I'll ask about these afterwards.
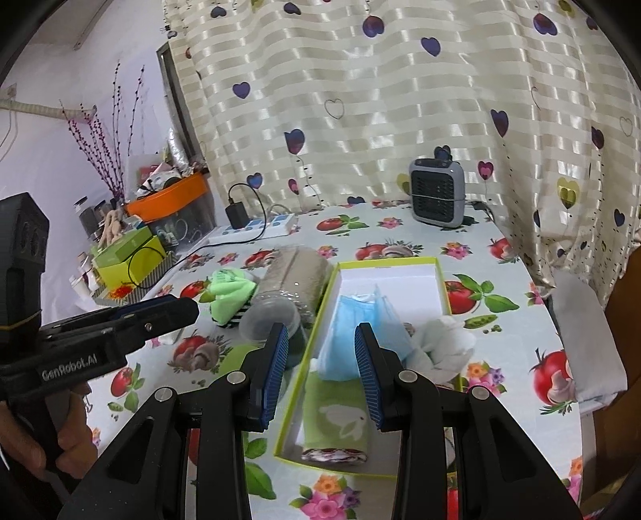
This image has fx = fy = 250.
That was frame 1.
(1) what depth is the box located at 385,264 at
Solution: Maybe 35.3 centimetres.
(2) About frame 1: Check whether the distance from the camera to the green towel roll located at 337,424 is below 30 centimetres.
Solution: Yep
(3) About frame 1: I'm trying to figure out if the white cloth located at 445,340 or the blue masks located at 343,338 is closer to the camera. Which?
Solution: The white cloth is closer.
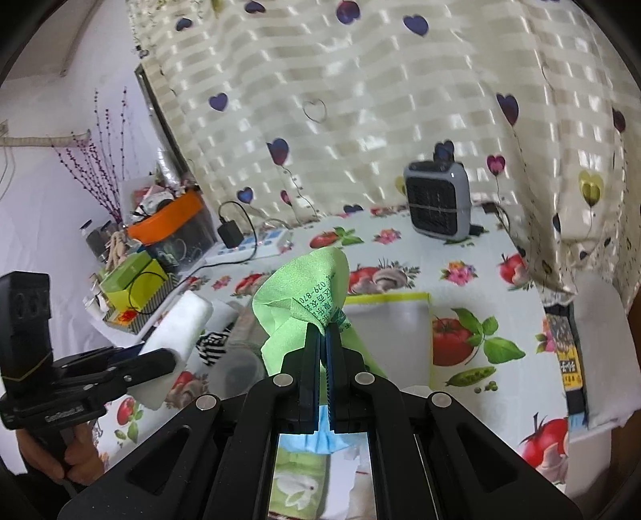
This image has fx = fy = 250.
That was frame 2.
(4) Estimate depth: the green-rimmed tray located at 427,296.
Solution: 27.2 centimetres, roughly.
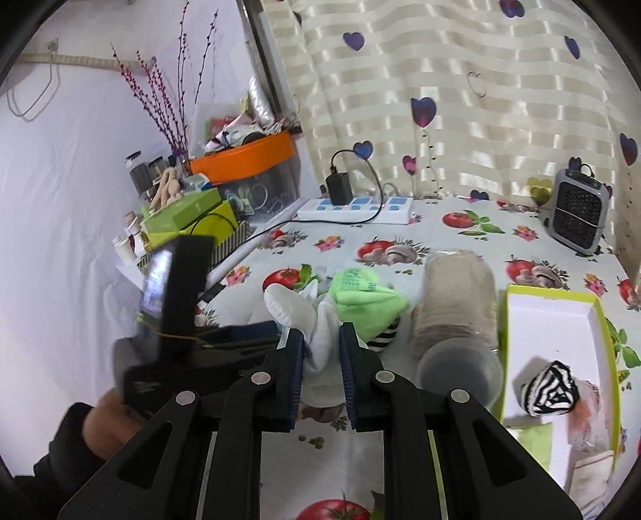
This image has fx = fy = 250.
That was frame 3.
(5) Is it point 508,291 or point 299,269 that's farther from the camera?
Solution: Probably point 299,269.
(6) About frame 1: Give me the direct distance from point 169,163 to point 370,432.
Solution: I'd say 86.2 centimetres.
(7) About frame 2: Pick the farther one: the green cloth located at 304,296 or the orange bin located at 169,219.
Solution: My answer is the orange bin.
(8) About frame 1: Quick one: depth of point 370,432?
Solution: 17.5 centimetres or so.
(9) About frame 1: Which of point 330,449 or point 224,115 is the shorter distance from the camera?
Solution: It's point 330,449.
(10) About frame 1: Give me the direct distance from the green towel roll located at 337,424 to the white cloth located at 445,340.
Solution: 11.5 centimetres
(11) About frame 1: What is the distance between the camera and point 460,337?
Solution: It's roughly 18.2 centimetres from the lens.
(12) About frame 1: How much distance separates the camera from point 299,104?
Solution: About 48.1 centimetres.
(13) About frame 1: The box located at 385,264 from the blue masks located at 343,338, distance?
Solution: It's about 16.9 centimetres.
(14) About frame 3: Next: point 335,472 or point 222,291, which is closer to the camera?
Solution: Point 335,472 sits closer.
